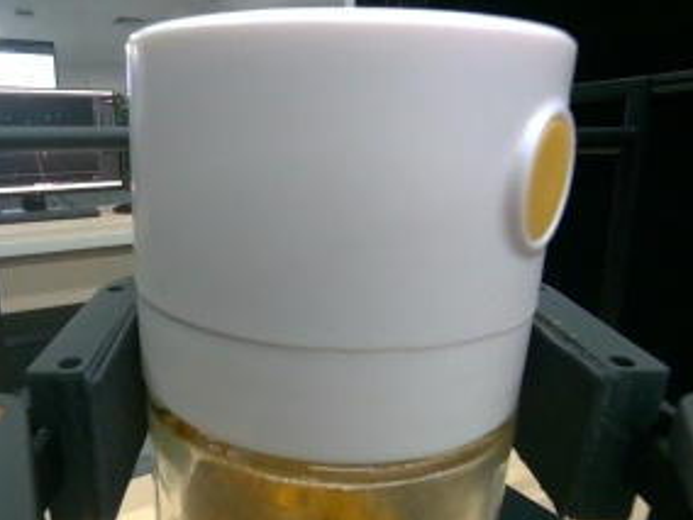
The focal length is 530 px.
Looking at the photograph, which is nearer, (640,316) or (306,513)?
(306,513)

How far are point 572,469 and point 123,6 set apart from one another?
16.712 feet

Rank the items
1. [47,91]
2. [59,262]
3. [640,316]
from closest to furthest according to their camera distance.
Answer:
1. [640,316]
2. [59,262]
3. [47,91]

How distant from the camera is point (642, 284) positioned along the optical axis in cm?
108.3

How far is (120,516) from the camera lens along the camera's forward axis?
1.319 feet

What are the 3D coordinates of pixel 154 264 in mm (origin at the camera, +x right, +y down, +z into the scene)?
(-25, 1, 66)

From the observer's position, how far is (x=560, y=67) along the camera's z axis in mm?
63

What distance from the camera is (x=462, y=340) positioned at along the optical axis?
64 mm

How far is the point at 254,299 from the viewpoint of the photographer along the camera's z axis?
59 mm

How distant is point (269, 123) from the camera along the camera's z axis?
5.4 centimetres

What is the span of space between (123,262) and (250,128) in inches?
60.83

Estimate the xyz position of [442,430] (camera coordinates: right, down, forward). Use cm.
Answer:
(1.2, 2.1, 6.6)

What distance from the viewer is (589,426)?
0.07m

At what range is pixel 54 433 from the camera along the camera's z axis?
64mm

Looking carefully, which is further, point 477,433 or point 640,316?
point 640,316

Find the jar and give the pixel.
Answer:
(347, 279)

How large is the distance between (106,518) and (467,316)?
5.6 cm

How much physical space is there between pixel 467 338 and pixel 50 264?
1515mm
